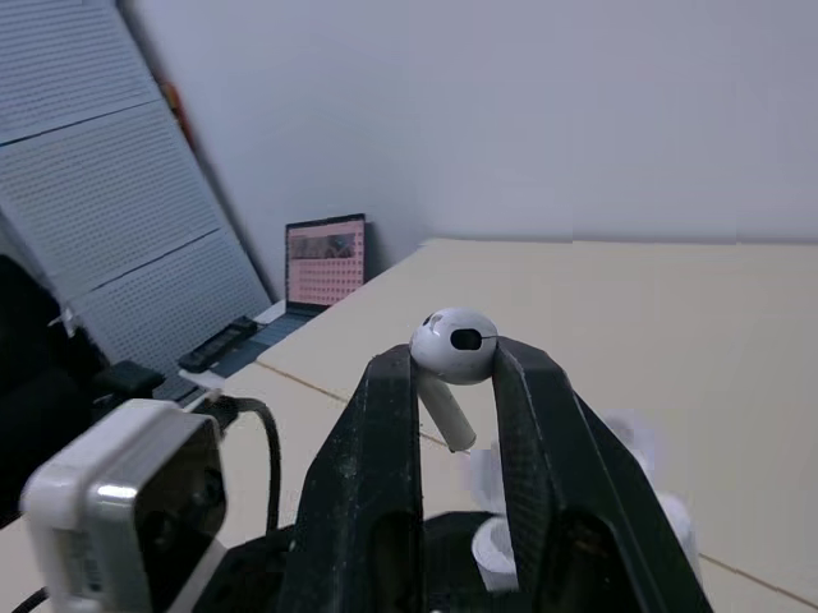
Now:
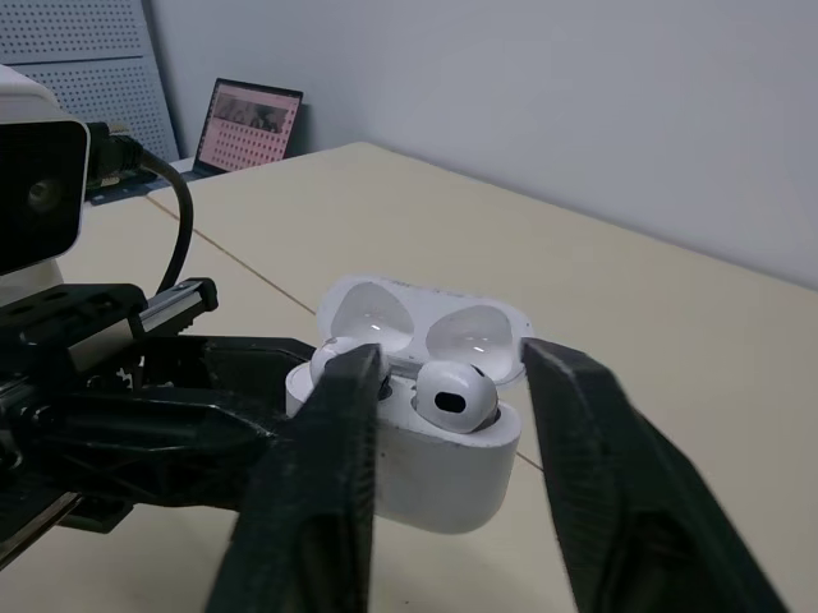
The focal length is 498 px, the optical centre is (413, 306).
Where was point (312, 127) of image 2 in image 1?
[381, 240]
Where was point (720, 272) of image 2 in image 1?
out of view
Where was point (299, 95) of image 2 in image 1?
[361, 216]
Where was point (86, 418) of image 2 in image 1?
on the gripper
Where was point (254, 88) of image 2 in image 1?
[320, 223]
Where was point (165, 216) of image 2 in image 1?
[279, 377]
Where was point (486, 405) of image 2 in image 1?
moved
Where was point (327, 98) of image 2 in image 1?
[388, 211]
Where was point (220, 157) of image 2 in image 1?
[307, 293]
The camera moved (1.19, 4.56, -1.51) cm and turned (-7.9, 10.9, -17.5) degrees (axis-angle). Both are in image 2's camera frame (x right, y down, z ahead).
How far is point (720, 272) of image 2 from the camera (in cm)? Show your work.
Match in image 1: out of view, so can't triangulate
Estimated depth ≈ 53.3 cm
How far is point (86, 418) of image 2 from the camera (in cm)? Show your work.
Match in image 1: it moves with the camera, so can't triangulate
Estimated depth ≈ 10.5 cm
